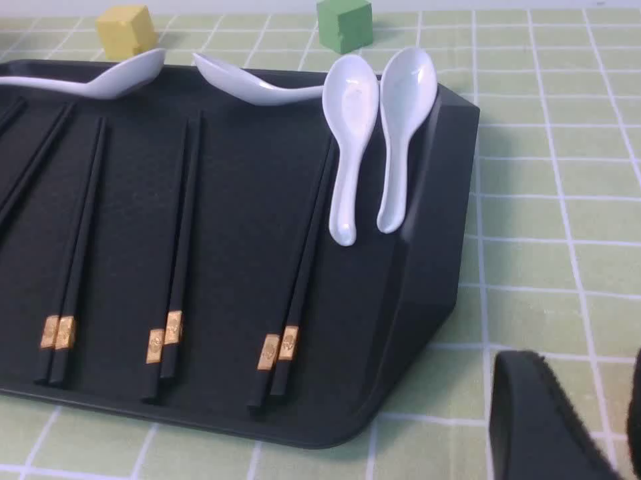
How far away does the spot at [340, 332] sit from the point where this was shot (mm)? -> 303
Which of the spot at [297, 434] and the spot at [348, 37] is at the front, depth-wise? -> spot at [297, 434]
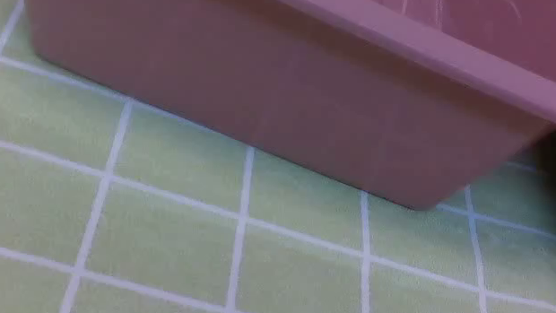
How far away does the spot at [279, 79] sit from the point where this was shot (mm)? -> 270
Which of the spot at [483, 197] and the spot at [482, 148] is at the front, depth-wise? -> spot at [482, 148]
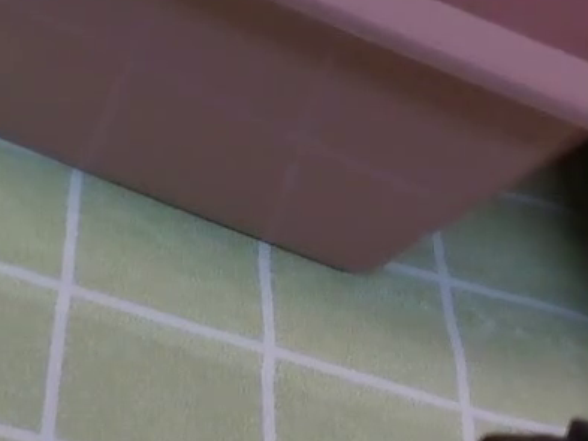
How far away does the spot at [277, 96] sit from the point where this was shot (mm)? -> 275
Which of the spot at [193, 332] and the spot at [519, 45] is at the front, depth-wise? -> spot at [519, 45]
